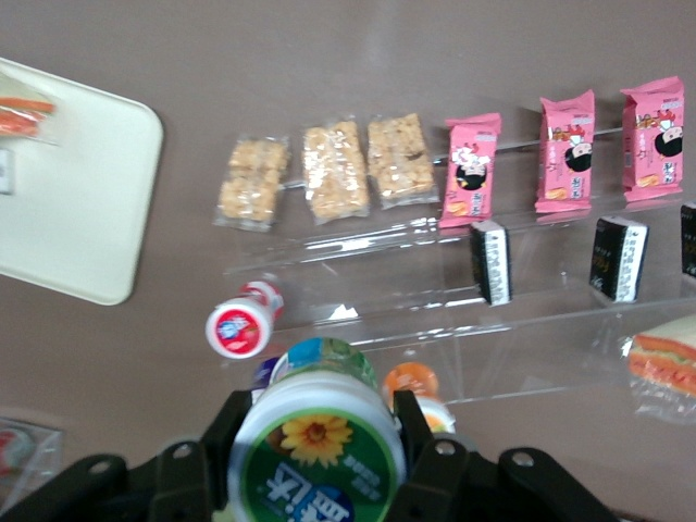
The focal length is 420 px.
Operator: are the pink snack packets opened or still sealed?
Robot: still sealed
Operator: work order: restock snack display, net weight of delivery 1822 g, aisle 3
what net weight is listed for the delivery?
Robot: the delivery's net weight is listed as 1822 g.
Operator: For this image, determine the depth of point [372, 150]. Answer in centimeters. Return JSON.
Robot: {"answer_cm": 47.7}
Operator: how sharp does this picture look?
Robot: it's a bit soft and grainy, so the small print is hard to read.
Operator: please estimate depth for the gum at [318, 446]
Answer in centimeters. Return JSON.
Robot: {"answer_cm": 12.4}
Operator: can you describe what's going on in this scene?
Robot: a clear stepped display rack sits on a grey-brown surface, holding rows of packaged snacks, small dark boxes and little bottles. a black gripper at the bottom is around a white tub with a green flower label. there's also a pale tray on the left and wrapped sandwich-looking items at both sides.
